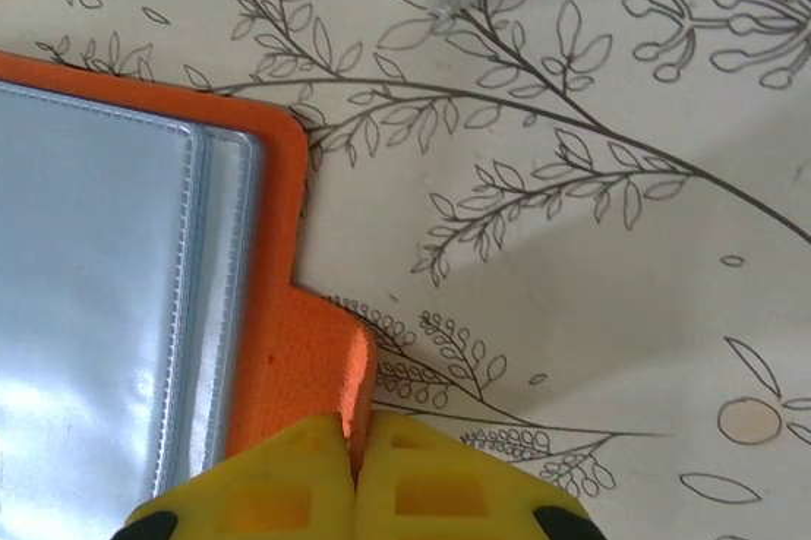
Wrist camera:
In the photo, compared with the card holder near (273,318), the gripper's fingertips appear lower.
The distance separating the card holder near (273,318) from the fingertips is 0.026 metres.
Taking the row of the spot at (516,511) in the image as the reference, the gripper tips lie above it.
